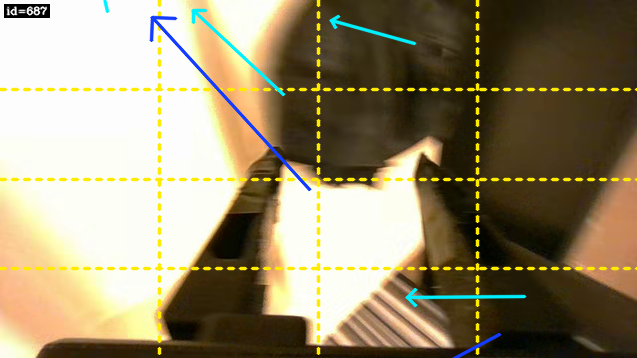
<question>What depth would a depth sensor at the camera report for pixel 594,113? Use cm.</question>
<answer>It's 36.7 centimetres away.</answer>
